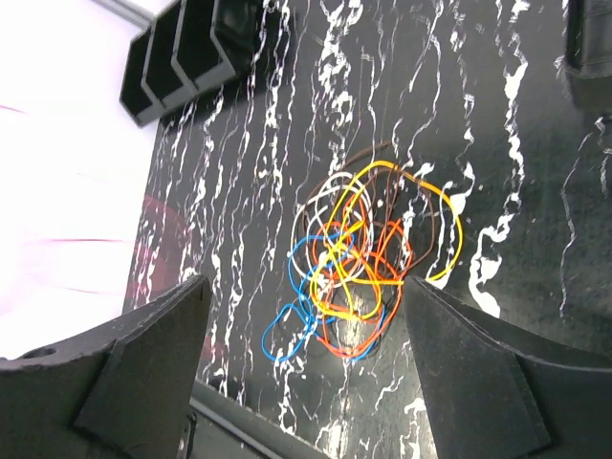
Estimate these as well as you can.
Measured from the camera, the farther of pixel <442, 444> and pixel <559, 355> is pixel <442, 444>.
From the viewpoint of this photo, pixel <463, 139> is 332 mm away.
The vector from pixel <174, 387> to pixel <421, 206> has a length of 288 mm.
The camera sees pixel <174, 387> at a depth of 108 mm.
